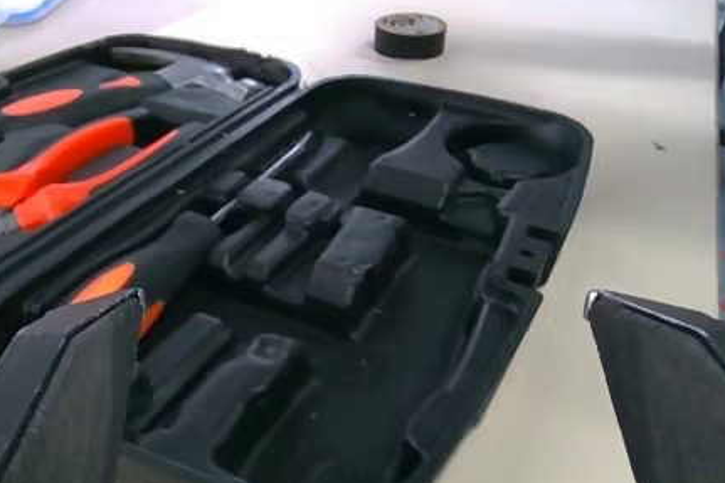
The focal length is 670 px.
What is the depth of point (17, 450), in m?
0.063
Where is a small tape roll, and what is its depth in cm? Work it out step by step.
Location: (402, 34)
Edges: (375, 37), (444, 37)
Apparent size = 444 - 375 = 69 px
Real size ≈ 4.6 cm
Depth = focal length · real size / apparent size = 670 · 4.6 / 69 = 44.7 cm
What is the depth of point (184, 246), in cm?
22.8
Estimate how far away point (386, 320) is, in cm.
22.6
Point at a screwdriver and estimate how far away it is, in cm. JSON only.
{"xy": [158, 268], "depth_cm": 21.8}
